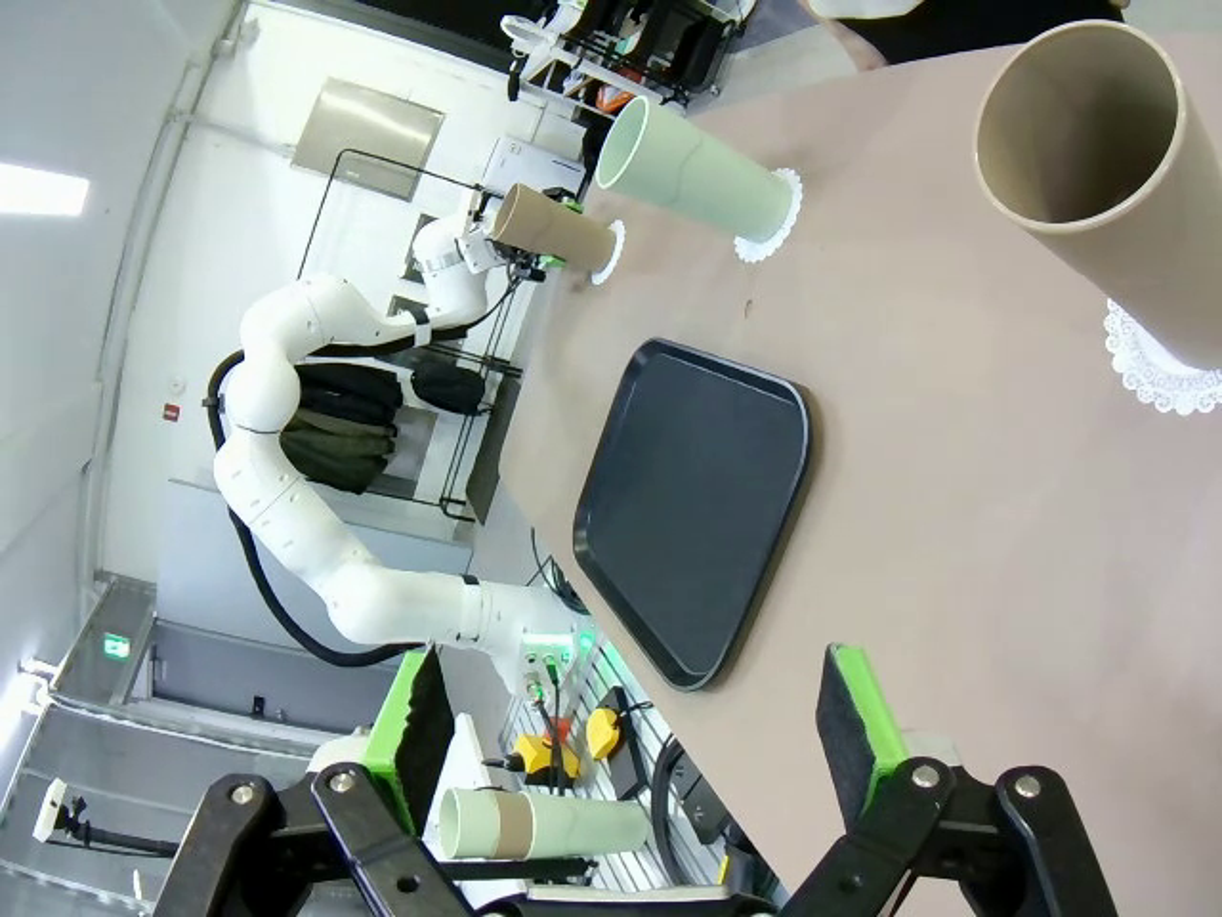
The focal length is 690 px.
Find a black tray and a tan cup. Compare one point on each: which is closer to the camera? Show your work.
Black tray: at (694, 482), depth ≈ 61.6 cm
Tan cup: at (537, 224), depth ≈ 88.0 cm
Compare the depths: 61.6 < 88.0
Closer to the camera: black tray
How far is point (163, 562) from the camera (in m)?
3.727
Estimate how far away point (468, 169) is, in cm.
395.8
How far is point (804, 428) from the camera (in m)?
0.480
